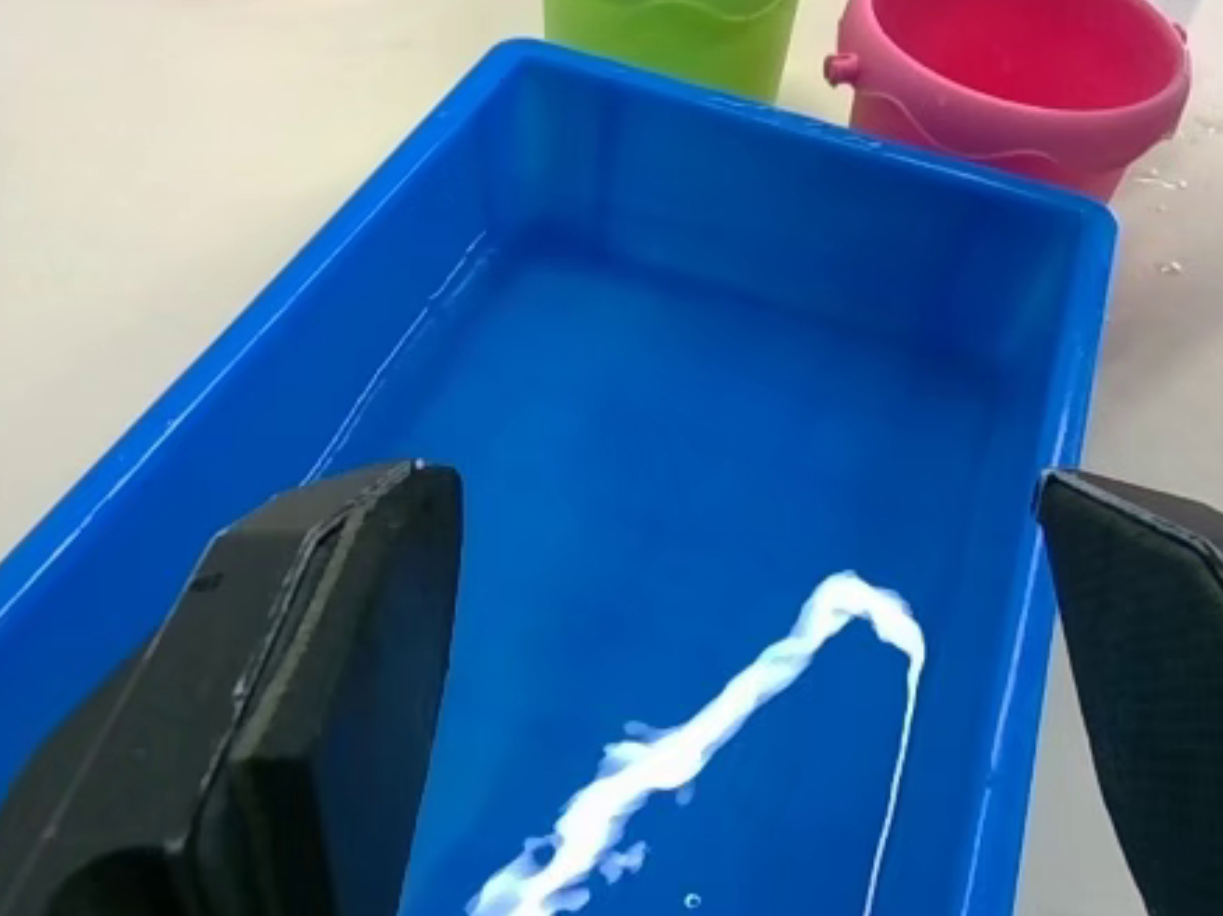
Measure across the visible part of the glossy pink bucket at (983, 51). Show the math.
Actual span ≈ 10.6 cm
Opposite edges: (846, 12), (1181, 107)
Apparent span = √((1181 − 846)² + (107 − 12)²) = 348 px
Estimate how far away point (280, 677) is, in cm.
6.2
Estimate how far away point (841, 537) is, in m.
0.287
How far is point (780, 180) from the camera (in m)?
0.320
